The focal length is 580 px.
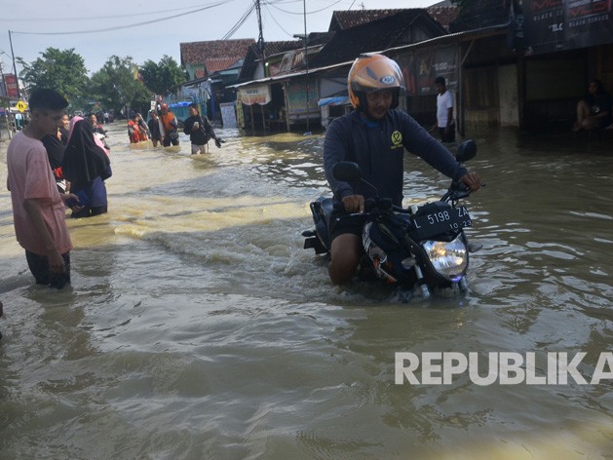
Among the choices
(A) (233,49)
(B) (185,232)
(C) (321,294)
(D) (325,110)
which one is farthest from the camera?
(A) (233,49)

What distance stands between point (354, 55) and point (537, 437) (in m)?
25.7

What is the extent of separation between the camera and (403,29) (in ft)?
80.9

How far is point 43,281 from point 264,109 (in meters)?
28.6

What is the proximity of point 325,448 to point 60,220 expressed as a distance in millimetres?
3422

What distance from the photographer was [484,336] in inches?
138

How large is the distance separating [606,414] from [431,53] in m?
15.2

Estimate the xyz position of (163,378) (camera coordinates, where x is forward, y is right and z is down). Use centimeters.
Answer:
(340, -83, 86)

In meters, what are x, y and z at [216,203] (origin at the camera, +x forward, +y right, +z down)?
(10.47, -1.61, -0.48)

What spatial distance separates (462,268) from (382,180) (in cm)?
104

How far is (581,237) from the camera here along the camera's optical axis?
5694mm

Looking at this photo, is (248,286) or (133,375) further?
(248,286)

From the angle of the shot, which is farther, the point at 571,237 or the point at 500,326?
the point at 571,237

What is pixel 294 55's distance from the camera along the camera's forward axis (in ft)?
116

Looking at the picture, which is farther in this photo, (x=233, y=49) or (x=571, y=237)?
(x=233, y=49)

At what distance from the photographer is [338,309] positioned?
14.0ft

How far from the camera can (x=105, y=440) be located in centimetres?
277

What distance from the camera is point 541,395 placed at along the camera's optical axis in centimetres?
280

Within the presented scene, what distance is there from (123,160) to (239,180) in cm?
992

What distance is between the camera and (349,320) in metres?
4.01

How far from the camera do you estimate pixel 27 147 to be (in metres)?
4.64

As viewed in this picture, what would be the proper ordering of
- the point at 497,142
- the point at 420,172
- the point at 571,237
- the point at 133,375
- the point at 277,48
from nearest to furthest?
1. the point at 133,375
2. the point at 571,237
3. the point at 420,172
4. the point at 497,142
5. the point at 277,48

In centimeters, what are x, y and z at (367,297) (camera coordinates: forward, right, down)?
(449, 47, 52)
